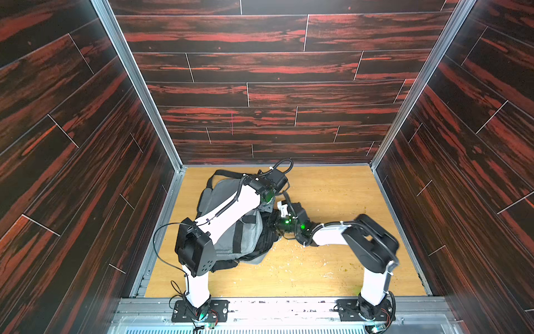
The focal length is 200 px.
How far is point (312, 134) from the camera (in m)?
1.069
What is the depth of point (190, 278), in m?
0.543
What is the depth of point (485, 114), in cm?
60.9
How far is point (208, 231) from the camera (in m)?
0.473
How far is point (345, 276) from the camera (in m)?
0.833
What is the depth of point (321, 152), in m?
1.148
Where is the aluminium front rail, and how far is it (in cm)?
(284, 316), 73.9 cm
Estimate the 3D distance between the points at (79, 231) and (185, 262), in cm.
36.8
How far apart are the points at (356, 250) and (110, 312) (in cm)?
86.0
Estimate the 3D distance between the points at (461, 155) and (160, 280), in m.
1.202
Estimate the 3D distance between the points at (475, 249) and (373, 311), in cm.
38.4
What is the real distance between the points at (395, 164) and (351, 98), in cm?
42.2
